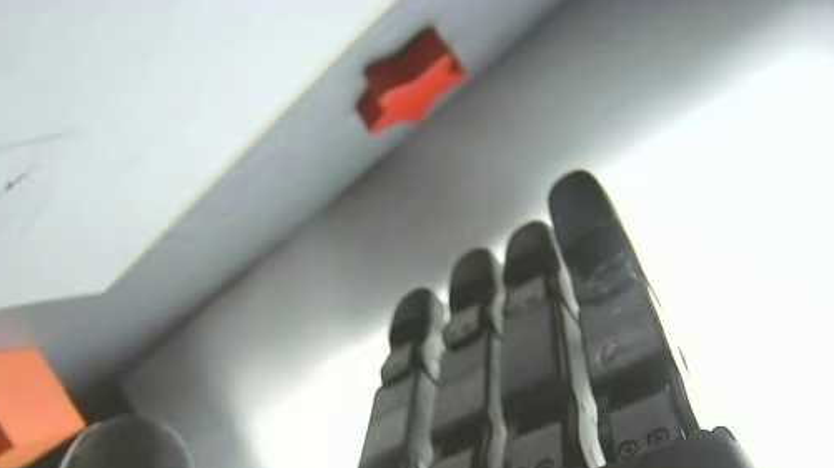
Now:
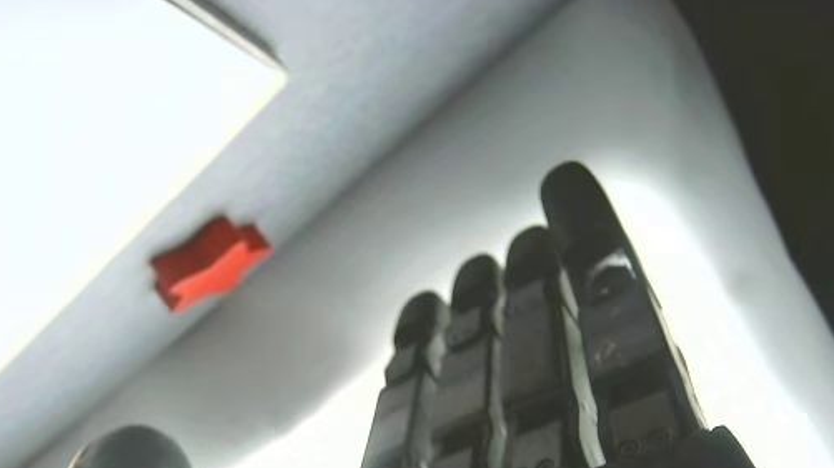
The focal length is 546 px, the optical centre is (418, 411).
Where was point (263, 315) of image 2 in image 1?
[432, 166]
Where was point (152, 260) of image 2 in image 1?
[366, 68]
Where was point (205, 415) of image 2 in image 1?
[365, 268]
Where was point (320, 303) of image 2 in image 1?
[491, 153]
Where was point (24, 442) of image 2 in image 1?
[210, 276]
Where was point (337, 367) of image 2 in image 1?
[498, 220]
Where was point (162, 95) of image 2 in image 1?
out of view
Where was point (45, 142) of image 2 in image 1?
out of view
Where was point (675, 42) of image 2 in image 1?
out of view
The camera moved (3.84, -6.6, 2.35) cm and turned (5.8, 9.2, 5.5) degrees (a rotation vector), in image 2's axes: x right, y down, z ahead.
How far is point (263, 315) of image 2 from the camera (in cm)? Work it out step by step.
In image 1: (432, 166)
Lens distortion: small
With the camera's turn undone = (432, 166) rotated by (-5.8, -9.2, -5.5) degrees = (325, 231)
Shift in y = 231 - 315 = -84 px
Pixels from centre = 231 - 411 = -180 px
Depth = (focal length * move down - pixels from centre * move ahead) / shift = (546 * (-6.6) - (-180) * 2.35) / (-84) = (-3603.6 - (-423)) / (-84) = -3180.6 / (-84) = 37.9 cm
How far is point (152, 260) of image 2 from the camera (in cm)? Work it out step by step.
In image 1: (366, 68)
Lens distortion: small
With the camera's turn undone = (366, 68) rotated by (-5.8, -9.2, -5.5) degrees = (251, 142)
Shift in y = 142 - 260 = -118 px
Pixels from centre = 142 - 411 = -269 px
Depth = (focal length * move down - pixels from centre * move ahead) / shift = (546 * (-6.6) - (-269) * 2.35) / (-118) = (-3603.6 - (-632.15)) / (-118) = -2971.45 / (-118) = 25.2 cm
